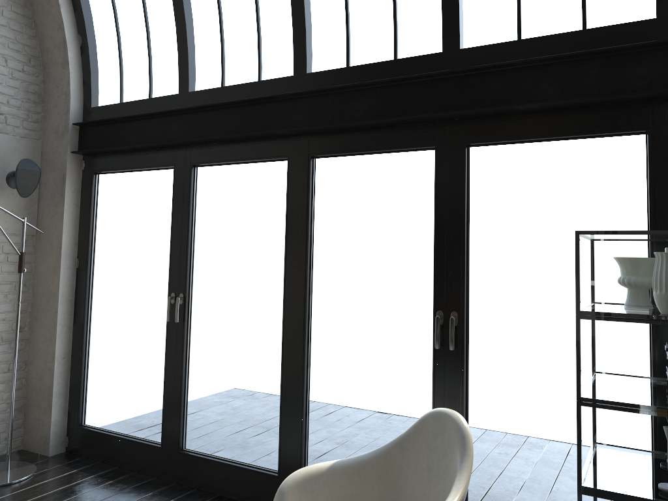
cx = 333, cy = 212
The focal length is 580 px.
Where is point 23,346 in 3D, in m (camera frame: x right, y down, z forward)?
(-2.51, 1.08, 4.67)

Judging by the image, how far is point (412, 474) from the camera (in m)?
2.52

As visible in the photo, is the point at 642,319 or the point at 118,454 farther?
the point at 118,454

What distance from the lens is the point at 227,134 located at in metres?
3.99

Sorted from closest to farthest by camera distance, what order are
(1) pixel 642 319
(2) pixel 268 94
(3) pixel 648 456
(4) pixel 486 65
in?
1. (1) pixel 642 319
2. (3) pixel 648 456
3. (4) pixel 486 65
4. (2) pixel 268 94

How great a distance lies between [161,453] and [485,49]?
3445 millimetres

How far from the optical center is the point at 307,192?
145 inches

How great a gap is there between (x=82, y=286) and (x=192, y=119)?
1.69m

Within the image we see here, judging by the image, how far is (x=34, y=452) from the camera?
4.57 meters

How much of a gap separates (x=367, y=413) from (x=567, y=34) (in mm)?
4336

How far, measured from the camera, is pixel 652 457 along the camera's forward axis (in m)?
2.23

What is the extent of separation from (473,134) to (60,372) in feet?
12.0

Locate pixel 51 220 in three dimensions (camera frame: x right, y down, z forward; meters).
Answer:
(-2.30, 0.06, 4.70)

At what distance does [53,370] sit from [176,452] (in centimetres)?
128

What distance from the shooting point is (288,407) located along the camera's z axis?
3.63 m

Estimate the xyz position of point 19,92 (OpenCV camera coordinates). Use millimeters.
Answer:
(-2551, -973, 4680)

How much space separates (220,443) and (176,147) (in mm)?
2533

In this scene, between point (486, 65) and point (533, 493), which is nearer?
point (486, 65)

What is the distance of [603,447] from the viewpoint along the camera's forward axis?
7.70ft

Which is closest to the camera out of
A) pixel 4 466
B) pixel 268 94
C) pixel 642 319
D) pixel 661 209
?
pixel 642 319

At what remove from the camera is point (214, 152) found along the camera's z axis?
4090 mm

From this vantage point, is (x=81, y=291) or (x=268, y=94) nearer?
(x=268, y=94)

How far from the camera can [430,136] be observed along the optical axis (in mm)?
3311
